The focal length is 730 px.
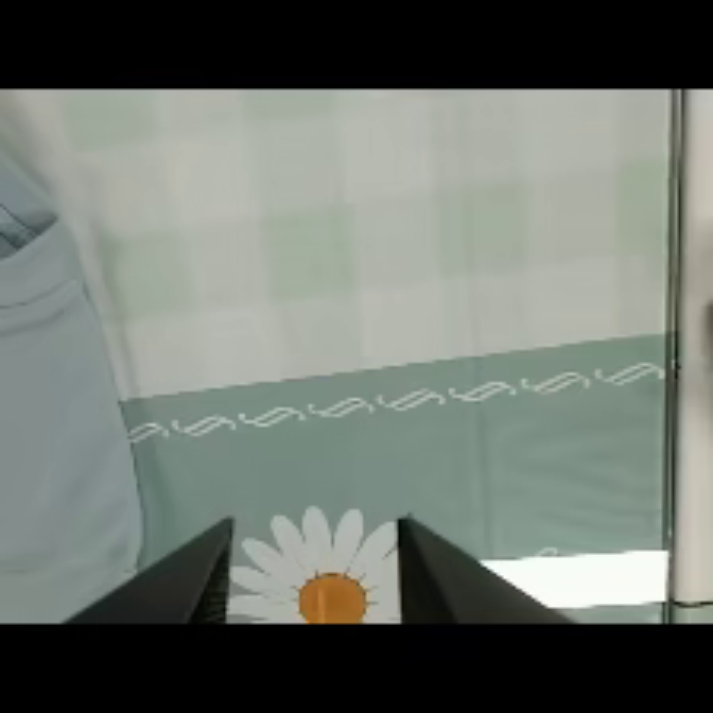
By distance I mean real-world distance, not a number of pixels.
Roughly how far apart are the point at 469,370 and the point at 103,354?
189mm

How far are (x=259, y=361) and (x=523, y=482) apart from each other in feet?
0.517

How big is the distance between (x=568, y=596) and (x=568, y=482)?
0.240ft

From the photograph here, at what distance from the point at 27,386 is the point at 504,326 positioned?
0.817 ft

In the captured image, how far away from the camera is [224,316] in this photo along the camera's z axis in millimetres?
369

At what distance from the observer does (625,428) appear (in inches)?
15.16

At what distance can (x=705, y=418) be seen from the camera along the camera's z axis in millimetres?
383

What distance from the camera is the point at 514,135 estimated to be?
1.100ft

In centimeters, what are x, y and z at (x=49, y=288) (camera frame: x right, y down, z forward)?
(-13.0, -5.4, 36.5)

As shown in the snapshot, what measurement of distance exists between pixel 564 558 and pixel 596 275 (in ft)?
0.526

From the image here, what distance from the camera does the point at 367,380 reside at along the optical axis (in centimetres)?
37.9

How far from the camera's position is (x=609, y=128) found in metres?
0.334

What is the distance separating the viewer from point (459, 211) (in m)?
0.348

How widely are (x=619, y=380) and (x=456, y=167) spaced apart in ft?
0.455

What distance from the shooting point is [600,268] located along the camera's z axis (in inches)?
14.02

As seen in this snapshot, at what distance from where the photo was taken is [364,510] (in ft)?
1.325

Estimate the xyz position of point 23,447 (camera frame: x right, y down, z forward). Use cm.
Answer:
(-15.5, 2.7, 39.7)

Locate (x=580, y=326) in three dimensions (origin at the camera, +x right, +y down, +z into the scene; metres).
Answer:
(0.136, -0.035, 0.366)
